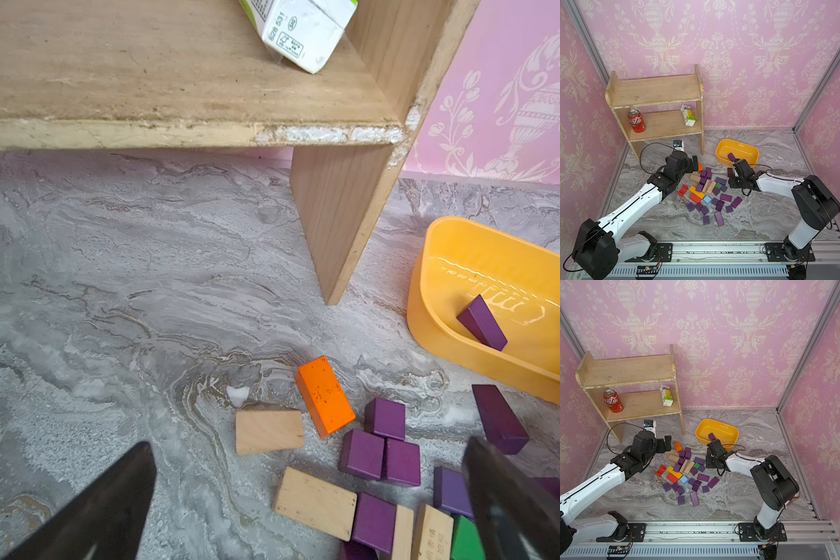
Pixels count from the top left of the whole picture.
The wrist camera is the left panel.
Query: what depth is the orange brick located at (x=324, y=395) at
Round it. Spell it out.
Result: twenty-eight centimetres
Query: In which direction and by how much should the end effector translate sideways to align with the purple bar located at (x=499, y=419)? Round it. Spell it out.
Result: right nineteen centimetres
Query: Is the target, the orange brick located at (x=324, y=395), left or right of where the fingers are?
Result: right
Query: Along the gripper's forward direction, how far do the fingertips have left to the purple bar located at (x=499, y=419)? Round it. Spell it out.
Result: sixteen centimetres
